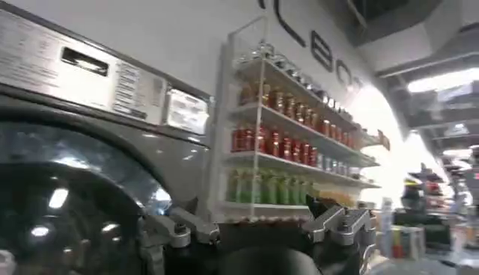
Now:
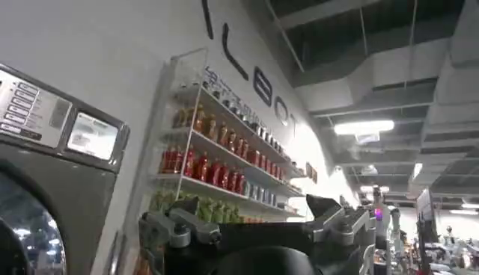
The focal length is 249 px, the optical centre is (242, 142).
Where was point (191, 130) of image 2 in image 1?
[259, 105]
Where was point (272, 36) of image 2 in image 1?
out of view
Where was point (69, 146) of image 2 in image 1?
[168, 122]
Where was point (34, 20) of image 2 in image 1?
[108, 21]
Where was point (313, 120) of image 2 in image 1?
[380, 81]
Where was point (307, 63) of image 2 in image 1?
[368, 16]
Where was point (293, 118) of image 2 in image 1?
[358, 81]
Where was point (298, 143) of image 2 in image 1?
[365, 108]
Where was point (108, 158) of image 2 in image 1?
[202, 132]
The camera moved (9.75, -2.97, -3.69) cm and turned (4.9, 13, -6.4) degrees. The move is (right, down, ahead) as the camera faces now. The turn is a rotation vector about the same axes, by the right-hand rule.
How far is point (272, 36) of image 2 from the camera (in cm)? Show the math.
Same point in image 1: out of view, so can't triangulate
Estimated depth ≈ 393.5 cm
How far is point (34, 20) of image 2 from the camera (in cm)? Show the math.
Same point in image 1: (108, 21)
Lens distortion: small
Without the rotation = (108, 21) rotated by (-4.9, -13, 6.4) degrees = (48, 11)
Disparity in x = 48 - 34 = 14 px
Pixels from centre = 48 - 242 = -194 px
Depth = (focal length * move right - pixels from centre * move ahead) / disparity = (249 * 9.75 - (-194) * (-3.69)) / 14 = (2427.75 - 715.86) / 14 = 1711.89 / 14 = 122.3 cm
